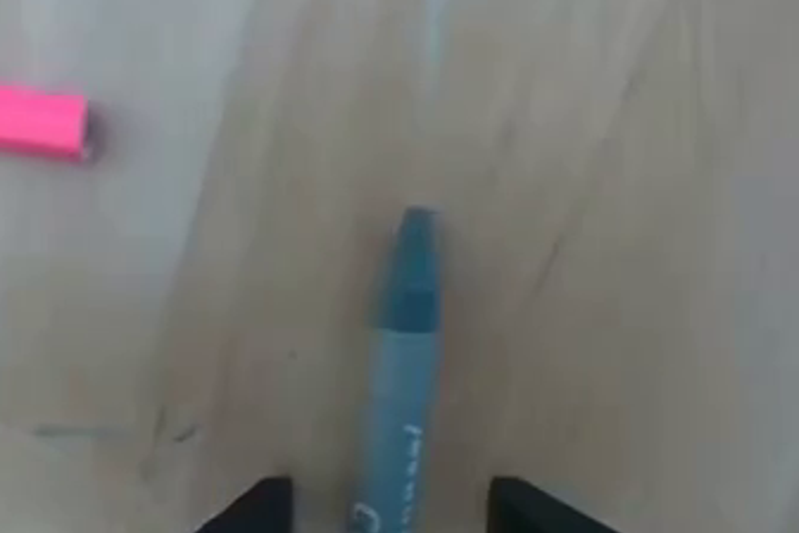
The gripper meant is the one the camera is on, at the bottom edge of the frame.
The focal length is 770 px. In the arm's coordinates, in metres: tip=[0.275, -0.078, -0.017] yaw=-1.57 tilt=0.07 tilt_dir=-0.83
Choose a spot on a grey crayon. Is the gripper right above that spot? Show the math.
Grey crayon: pixel (376, 517)
Where the gripper would land: (393, 517)
Error right in the picture ≈ -0.003 m
Error up in the picture ≈ 0.006 m
Picture right, in the arm's axes = (cos(yaw), sin(yaw)) = (cos(-1.57), sin(-1.57)) = (0.001, -1.000)
Picture up, in the arm's axes = (-sin(yaw), cos(yaw)) = (1.000, 0.001)
Move = error right · picture right + error up · picture up = -0.003 · (0.001, -1.000) + 0.006 · (1.000, 0.001) = (0.006, 0.003) m
Goal = tip + move = (0.275, -0.078) + (0.006, 0.003) = (0.281, -0.075) m
Length of the move = √(0.006² + 0.003²) = 0.007 m
Lined up (within 0.02 m)? 0.007 < 0.02, so yes
